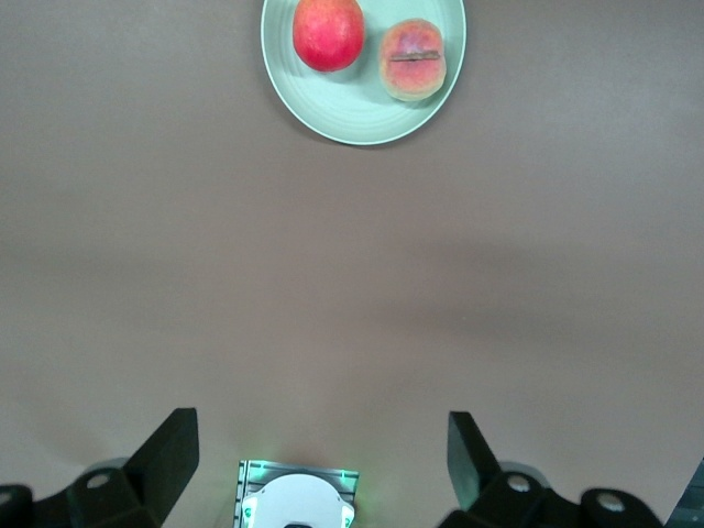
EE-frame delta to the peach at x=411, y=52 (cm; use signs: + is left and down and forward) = [-7, -25, 30]
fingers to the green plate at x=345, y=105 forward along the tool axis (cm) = 37
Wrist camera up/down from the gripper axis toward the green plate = up
